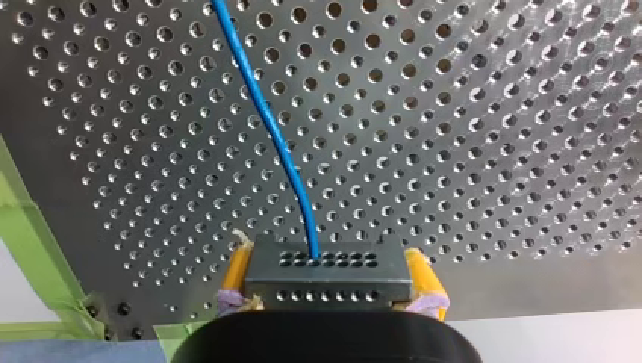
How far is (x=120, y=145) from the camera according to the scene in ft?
1.006

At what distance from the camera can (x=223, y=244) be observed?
347mm

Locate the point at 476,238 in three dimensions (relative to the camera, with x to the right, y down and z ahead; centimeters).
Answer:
(11.2, 3.2, 33.3)

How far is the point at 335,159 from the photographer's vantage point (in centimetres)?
30.6

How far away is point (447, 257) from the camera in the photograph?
1.127 feet

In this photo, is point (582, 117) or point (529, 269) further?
point (529, 269)

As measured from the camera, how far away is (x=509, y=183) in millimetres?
308

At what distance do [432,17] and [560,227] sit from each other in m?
0.177

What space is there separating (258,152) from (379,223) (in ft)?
0.333

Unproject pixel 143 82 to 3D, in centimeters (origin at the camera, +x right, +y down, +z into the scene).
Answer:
(-11.0, -6.9, 28.1)

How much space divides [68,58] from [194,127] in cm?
8.2

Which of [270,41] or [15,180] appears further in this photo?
[15,180]

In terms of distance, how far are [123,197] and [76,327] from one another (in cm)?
15.8

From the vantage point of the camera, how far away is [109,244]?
1.157 ft

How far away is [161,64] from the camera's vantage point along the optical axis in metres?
0.274

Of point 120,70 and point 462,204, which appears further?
point 462,204

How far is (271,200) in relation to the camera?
1.073ft

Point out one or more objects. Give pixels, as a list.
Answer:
- blue cable (267,120)
- dark connector block (326,280)
